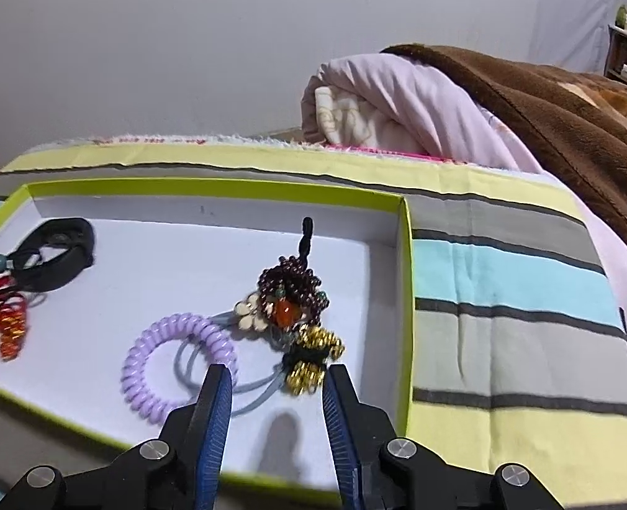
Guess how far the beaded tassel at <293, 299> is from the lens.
~16.6 centimeters
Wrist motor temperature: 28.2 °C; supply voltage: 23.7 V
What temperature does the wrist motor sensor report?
28.2 °C
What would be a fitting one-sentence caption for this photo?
A gripper reaches toward hair ties and beaded accessories in a shallow box on a striped cloth.
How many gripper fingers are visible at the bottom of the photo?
Two fingers
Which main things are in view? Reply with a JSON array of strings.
["shallow white box with green rim", "lilac spiral hair tie", "black band", "dark beaded cluster", "gold and black beaded piece", "red and orange beaded piece", "blue-grey elastic band", "striped cloth", "brown blanket", "pink bedding", "gripper fingers"]
